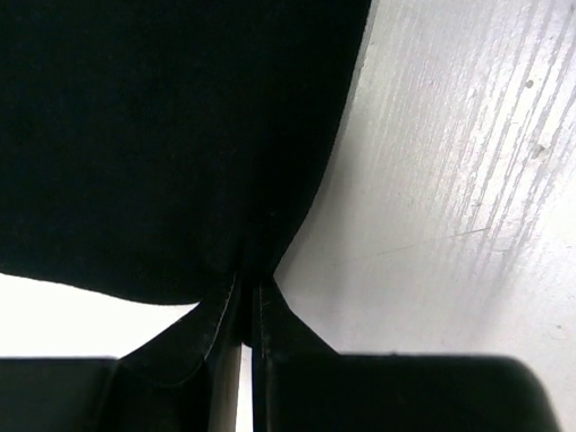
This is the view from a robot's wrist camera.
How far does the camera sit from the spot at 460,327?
Estimated at 5.6 inches.
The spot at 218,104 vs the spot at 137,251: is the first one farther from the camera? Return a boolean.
False
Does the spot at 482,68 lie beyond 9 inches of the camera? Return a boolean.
False
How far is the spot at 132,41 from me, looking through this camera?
4.8 inches or so.
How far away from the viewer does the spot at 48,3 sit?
Approximately 4.7 inches.
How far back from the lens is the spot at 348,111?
I'd say 4.9 inches.
